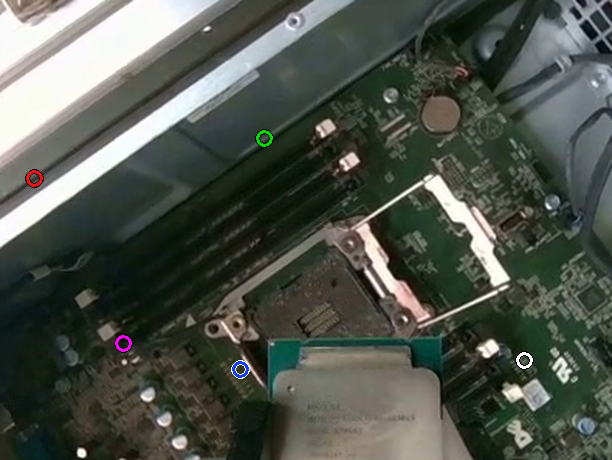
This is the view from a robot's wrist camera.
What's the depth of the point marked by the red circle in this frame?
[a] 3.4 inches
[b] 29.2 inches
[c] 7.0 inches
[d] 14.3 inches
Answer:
[c]
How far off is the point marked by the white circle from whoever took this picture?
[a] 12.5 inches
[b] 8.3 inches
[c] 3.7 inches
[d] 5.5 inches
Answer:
[a]
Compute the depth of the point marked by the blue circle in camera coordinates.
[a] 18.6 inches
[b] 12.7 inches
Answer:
[b]
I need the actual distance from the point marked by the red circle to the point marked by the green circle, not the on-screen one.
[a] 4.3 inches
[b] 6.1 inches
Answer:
[b]
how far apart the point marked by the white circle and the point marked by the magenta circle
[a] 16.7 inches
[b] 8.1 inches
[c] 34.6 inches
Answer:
[b]
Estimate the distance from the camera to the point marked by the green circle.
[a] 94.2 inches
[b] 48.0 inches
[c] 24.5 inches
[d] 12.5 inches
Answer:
[d]
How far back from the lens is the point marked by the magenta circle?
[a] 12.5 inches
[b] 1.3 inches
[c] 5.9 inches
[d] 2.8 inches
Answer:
[a]
